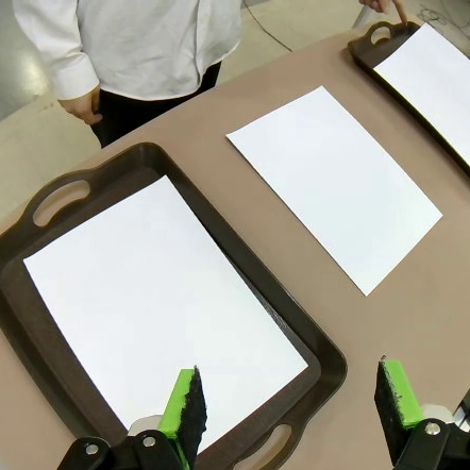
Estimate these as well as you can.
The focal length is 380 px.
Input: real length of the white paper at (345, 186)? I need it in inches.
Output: 11.6 in
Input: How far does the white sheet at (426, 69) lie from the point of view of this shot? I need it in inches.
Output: 25.7 in
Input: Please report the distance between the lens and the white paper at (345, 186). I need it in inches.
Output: 21.6 in
